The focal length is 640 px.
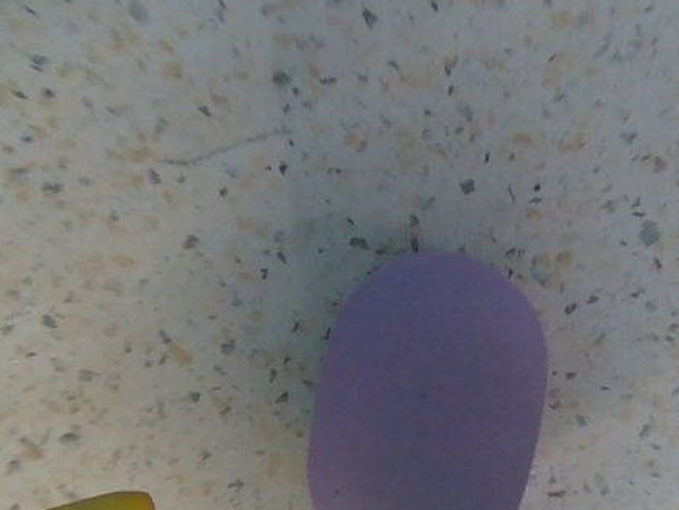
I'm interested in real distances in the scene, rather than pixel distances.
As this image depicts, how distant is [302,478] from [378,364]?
42mm

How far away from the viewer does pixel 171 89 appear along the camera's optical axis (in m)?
0.14

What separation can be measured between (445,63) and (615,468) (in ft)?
0.30

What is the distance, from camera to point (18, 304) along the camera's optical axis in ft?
0.48

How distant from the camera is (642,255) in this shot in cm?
12.8

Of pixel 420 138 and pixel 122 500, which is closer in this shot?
pixel 122 500

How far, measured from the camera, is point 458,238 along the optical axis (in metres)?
0.13

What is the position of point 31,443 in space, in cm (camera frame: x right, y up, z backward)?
(-6.8, -4.2, -14.7)

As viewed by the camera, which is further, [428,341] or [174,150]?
[174,150]

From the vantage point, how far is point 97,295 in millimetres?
145

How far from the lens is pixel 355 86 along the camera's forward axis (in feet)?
0.45

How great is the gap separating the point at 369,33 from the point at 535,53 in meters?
0.04

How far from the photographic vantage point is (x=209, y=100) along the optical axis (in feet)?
0.46

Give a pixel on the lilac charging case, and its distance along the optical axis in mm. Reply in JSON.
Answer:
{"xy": [428, 415], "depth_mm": 110}

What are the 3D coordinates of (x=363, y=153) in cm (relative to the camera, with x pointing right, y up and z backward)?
(0.5, 2.1, -13.6)

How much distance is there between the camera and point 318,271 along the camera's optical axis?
13.8cm

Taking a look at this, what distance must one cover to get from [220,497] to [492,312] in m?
0.07
